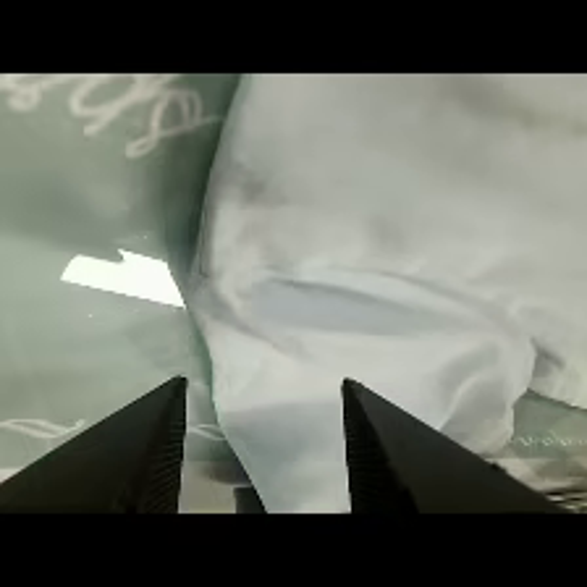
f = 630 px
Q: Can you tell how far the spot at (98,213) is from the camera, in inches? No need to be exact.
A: The spot at (98,213) appears at a camera distance of 6 in.
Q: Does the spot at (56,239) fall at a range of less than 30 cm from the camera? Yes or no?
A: yes
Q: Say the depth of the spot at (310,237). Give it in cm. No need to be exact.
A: The spot at (310,237) lies at roughly 19 cm from the camera.
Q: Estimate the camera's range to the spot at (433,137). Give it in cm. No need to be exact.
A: Along the camera's viewing axis, the spot at (433,137) is 19 cm out.
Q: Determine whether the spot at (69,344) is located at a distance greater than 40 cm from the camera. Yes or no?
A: no
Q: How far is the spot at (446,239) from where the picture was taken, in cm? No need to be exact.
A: Seen from the camera, the spot at (446,239) lies at a depth of 23 cm.
